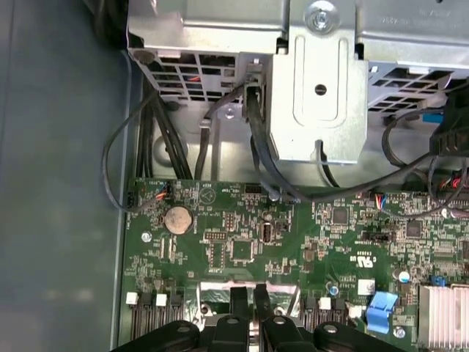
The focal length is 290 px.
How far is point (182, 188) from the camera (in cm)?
22.1
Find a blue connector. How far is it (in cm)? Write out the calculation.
Location: (379, 308)
Opposite edges: (375, 331), (385, 292)
Span in pixels = √((385 - 375)² + (331 - 292)²) = 40 px
Real span ≈ 3.0 cm
Distance = focal length × real span / span in pixels = 290 × 3.0 / 40 = 21.8 cm
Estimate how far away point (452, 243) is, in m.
0.223
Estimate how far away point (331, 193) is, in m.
0.214
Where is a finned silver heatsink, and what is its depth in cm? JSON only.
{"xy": [443, 306], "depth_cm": 21.1}
